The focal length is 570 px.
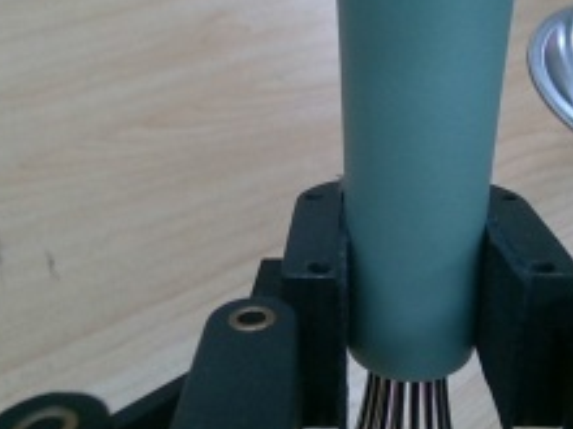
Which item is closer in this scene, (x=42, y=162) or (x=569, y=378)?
(x=569, y=378)

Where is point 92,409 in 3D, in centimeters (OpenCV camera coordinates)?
(-2.1, 2.1, 6.4)

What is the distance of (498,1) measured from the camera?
6.5 centimetres

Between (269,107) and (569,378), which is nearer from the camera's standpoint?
(569,378)

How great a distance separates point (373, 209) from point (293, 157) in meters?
0.23

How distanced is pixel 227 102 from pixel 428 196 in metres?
0.26

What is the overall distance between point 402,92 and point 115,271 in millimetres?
223

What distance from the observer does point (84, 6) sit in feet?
1.21

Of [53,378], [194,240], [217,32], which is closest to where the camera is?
[53,378]

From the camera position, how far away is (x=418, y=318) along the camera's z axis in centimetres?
8.7

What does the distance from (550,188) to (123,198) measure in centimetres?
22.3

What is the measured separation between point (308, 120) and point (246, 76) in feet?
0.16

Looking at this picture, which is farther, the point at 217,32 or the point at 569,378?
the point at 217,32

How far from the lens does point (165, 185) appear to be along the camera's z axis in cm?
29.5

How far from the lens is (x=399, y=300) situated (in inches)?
3.41

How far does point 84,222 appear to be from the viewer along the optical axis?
28.3 centimetres

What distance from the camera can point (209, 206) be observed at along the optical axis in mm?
288

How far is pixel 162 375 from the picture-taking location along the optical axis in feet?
0.80

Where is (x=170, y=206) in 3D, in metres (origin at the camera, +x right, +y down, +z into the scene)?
(-0.057, -0.004, 0.288)

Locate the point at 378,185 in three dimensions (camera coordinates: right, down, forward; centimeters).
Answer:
(1.3, -0.4, 7.8)

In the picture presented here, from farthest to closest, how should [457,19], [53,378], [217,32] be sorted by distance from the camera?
[217,32] → [53,378] → [457,19]

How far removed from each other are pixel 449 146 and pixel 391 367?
0.04m

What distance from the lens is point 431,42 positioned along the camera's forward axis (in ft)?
0.22
